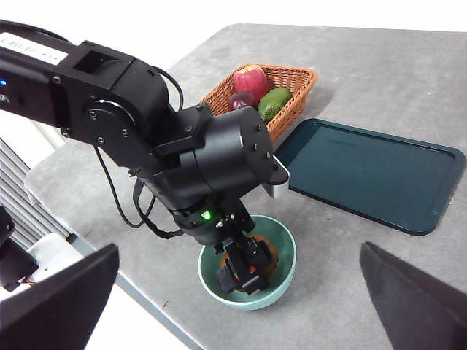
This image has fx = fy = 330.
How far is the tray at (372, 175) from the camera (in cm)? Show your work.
True size ≈ 26.7 cm
Edge pixels: (287, 137), (450, 198)
Apparent size = √((450 − 287)² + (198 − 137)²) = 174 px
Distance from the camera = focal length × true size / apparent size = 330 × 26.7 / 174 = 50.6 cm
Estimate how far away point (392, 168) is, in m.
0.486
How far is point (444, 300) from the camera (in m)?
0.081
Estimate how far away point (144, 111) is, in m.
0.234
